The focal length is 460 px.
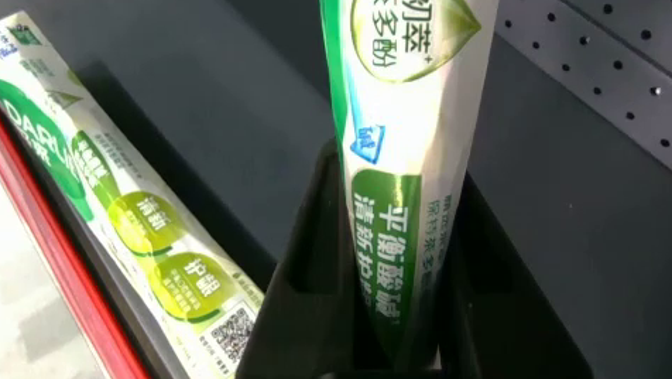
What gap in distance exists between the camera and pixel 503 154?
0.887 feet

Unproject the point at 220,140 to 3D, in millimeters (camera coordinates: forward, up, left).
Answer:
(274, 29, 68)

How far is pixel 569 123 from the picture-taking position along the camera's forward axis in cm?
28.0

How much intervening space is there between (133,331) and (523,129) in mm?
243

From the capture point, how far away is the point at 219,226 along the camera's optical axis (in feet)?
0.826

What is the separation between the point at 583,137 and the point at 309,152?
0.168 m

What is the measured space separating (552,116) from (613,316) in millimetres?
122

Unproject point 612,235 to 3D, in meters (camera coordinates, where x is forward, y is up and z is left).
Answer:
(0.249, -0.025, -0.152)

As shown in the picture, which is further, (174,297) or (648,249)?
(648,249)

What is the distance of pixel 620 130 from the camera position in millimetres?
278

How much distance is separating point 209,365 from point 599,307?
7.46 inches

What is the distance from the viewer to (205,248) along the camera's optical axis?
19.2 centimetres

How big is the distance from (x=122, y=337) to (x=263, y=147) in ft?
0.395

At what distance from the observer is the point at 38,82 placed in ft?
0.722

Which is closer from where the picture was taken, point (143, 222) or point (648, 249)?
point (143, 222)

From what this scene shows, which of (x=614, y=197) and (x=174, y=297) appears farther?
(x=614, y=197)

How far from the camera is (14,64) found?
22.5cm

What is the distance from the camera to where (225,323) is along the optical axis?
7.04 inches

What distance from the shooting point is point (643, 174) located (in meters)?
0.266

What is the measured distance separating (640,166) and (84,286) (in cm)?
31.8

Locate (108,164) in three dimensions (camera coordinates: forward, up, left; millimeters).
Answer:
(202, 11, 98)
